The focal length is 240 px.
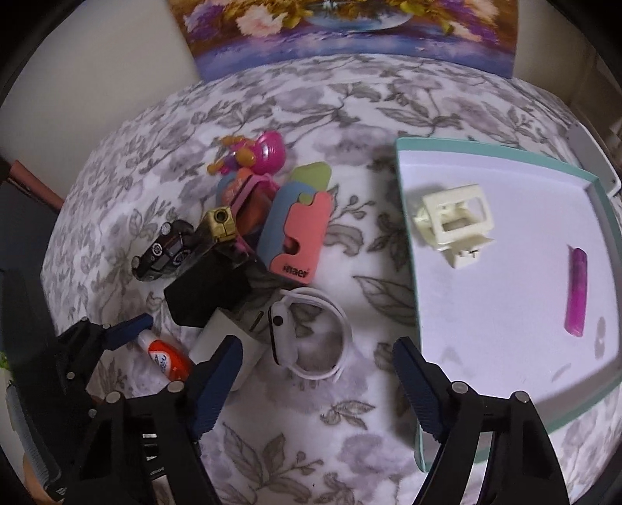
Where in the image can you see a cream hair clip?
(455, 223)

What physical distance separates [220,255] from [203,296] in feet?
0.095

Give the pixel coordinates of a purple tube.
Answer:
(576, 291)

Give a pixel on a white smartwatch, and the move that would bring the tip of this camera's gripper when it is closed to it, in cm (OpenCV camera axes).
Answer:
(311, 334), offset (-0.4, 0.5, 2.8)

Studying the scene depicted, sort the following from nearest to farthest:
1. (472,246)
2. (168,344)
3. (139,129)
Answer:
(472,246)
(168,344)
(139,129)

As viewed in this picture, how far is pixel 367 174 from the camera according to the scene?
18.6 cm

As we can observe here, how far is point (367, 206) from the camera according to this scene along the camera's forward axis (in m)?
0.178

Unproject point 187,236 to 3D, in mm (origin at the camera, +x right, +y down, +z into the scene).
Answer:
(-108, -32, 180)

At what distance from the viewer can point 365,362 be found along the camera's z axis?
0.146 m

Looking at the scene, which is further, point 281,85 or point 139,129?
point 139,129

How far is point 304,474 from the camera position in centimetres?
12.6

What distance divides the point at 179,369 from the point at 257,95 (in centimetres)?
34.1

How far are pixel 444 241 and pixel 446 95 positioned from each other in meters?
0.231

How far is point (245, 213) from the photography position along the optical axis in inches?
6.59

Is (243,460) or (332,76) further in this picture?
(332,76)

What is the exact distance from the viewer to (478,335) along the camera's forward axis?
13.2 centimetres

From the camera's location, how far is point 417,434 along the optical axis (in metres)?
0.117

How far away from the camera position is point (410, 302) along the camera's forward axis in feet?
0.497

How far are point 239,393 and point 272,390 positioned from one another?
27 mm

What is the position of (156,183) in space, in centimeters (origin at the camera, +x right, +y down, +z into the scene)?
(-20.6, -11.8, 24.5)

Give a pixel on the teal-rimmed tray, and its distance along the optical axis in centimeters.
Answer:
(479,310), 13.6 centimeters
